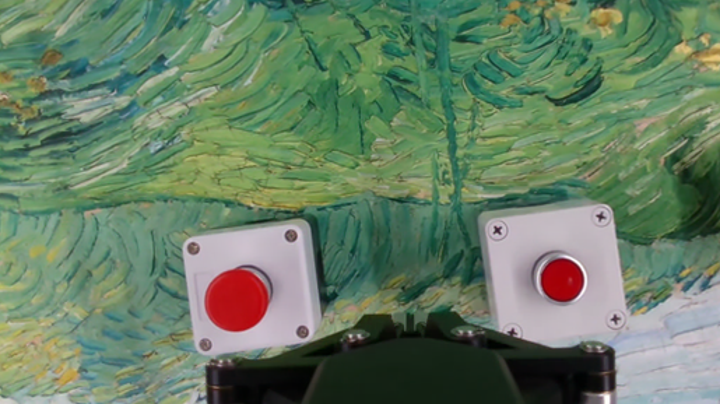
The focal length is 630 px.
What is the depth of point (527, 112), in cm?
44.3
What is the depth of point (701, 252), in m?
0.45
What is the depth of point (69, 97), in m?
0.44
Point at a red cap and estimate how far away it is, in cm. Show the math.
Position in the image: (236, 295)
Endpoints: (204, 299), (269, 299)
Apparent size = 269 - 204 = 65 px
Physical size ≈ 3.5 cm
Depth = focal length × physical size / apparent size = 630 × 3.5 / 65 = 33.9 cm
